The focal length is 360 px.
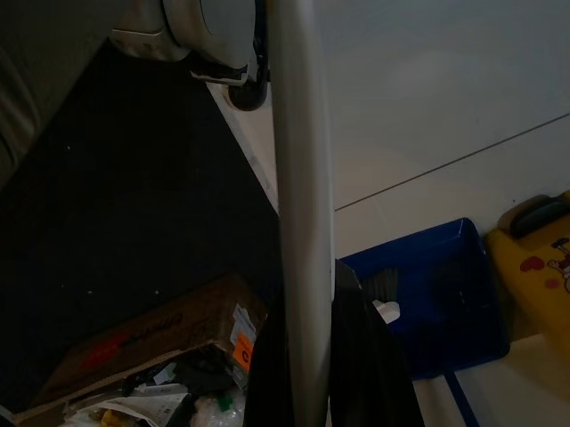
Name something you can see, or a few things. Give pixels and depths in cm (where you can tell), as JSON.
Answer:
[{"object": "blue tray", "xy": [436, 294]}, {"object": "pale upright pole", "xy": [298, 214], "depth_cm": 6.2}]

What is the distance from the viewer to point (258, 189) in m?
0.67

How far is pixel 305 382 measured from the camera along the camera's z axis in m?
0.07

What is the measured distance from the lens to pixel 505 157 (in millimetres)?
651

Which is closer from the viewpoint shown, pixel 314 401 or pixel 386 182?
pixel 314 401

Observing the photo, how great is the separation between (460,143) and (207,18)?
1.757 ft

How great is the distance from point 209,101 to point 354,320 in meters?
0.58

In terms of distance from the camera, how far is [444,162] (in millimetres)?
660

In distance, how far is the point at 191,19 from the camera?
0.24m

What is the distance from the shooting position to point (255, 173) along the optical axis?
65.5 centimetres

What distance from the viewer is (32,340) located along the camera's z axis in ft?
2.85

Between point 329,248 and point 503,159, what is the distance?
71.4 centimetres

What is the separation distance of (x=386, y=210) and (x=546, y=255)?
275 millimetres

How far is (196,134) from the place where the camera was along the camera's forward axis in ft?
2.05

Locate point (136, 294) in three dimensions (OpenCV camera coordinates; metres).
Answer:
(-0.332, 0.191, 0.799)

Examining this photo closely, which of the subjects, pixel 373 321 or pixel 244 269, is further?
pixel 244 269

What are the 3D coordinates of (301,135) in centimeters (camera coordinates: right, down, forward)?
(0.3, -1.2, 6.1)

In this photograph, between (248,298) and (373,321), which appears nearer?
(373,321)
